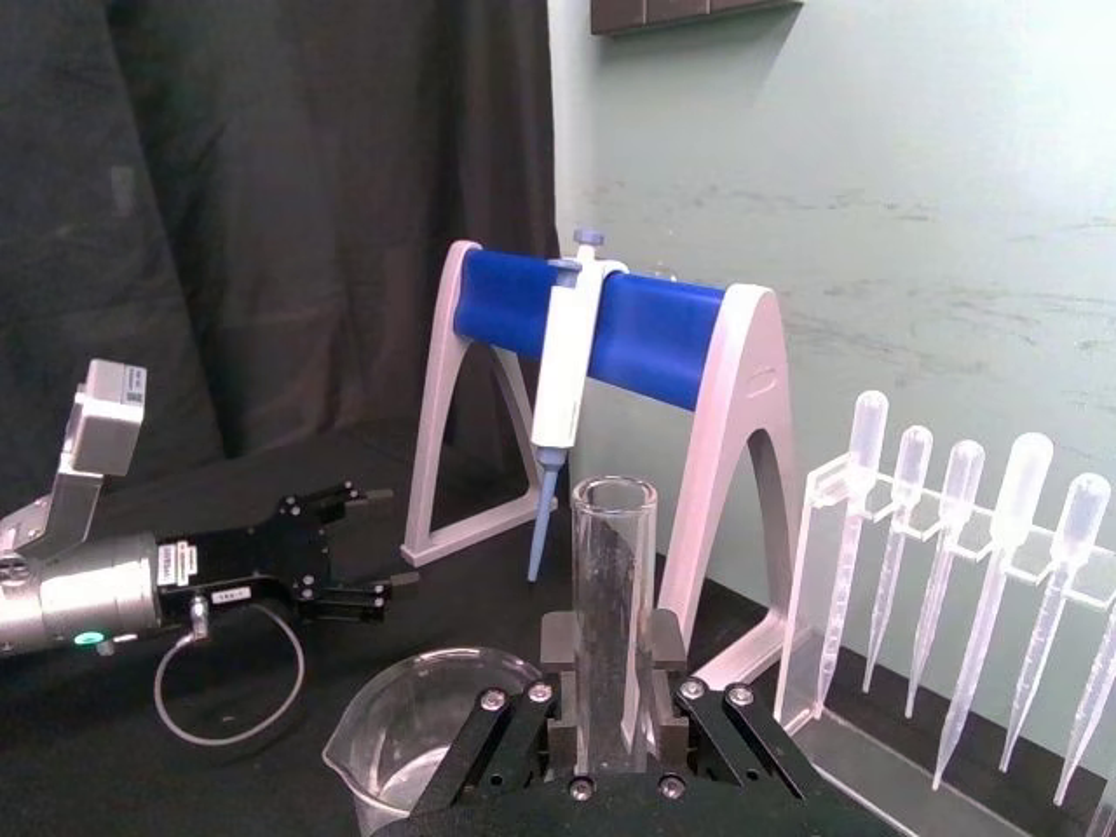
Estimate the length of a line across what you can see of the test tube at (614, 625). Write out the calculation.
Real size ~ 1.5 cm
Edges: (576, 625), (649, 625)
Size in the image = 649 - 576 = 73 px
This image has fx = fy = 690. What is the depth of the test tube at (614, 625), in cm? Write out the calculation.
Distance = focal length * real size / size in the image = 690 * 1.5 / 73 = 14.2 cm
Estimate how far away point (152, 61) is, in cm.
66.8
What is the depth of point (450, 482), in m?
0.77
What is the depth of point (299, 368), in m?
0.86
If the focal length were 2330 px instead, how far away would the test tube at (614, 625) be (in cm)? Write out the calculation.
Distance = focal length * real size / size in the image = 2330 * 1.5 / 73 = 47.9 cm
